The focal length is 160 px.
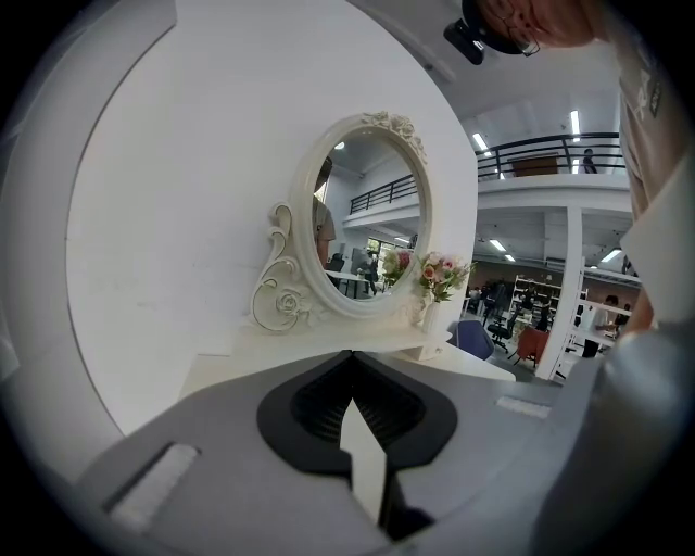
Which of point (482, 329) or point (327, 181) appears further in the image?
point (482, 329)

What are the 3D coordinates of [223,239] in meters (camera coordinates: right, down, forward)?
(-0.286, -0.081, 0.315)

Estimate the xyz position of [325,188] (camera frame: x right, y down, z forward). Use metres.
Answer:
(-0.061, -0.225, 0.393)

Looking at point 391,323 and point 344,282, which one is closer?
point 344,282

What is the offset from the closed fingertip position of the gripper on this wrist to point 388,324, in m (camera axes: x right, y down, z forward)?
(0.132, 0.121, 0.446)

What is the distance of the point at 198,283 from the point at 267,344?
21.8cm

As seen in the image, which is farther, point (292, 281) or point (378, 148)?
point (378, 148)

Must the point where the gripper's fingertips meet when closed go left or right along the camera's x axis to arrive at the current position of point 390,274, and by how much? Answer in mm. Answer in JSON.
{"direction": "right", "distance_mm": 145}

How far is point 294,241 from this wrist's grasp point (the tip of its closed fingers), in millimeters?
313

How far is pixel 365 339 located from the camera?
0.46 meters

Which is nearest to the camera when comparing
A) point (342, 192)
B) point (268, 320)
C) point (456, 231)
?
point (268, 320)

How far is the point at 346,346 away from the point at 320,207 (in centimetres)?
36.5

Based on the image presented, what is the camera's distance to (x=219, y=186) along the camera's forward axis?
288 mm

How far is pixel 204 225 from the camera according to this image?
289 mm

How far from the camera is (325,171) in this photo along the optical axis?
373 mm

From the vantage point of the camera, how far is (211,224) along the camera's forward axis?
0.30 m

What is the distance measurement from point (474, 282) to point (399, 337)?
5598mm

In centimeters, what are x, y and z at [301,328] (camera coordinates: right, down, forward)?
(-12.3, 14.0, 40.5)

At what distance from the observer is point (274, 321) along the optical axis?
36.6cm

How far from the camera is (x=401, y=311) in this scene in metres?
0.58

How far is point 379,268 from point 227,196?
48.5cm

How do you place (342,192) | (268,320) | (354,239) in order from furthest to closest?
(354,239) → (342,192) → (268,320)

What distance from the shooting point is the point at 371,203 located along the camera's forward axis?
1.618 feet

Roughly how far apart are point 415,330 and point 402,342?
0.440 feet

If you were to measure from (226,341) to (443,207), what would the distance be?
915 millimetres

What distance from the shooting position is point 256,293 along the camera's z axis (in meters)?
0.34

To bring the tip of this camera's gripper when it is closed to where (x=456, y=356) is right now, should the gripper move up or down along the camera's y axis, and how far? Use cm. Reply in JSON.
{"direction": "down", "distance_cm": 28.2}
